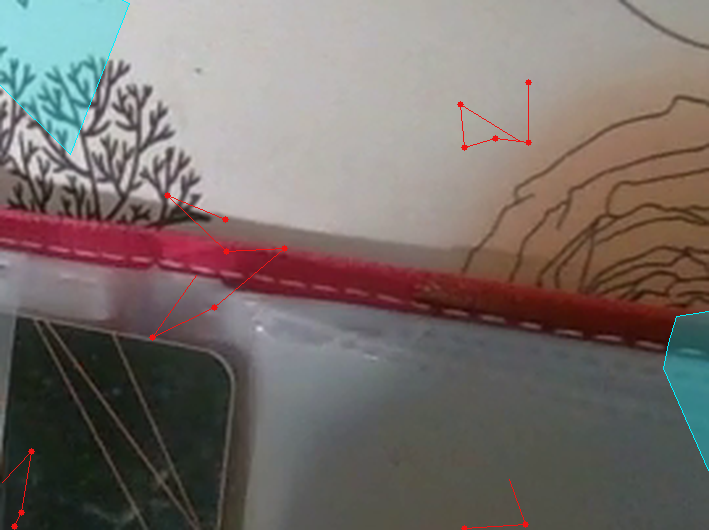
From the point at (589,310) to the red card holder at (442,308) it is 12 mm.
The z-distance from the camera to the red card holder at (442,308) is 88 mm.
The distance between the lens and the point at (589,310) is 85 mm.
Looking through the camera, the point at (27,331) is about 97 mm away.
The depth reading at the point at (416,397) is 89 mm.
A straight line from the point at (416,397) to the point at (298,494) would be 14 mm long.
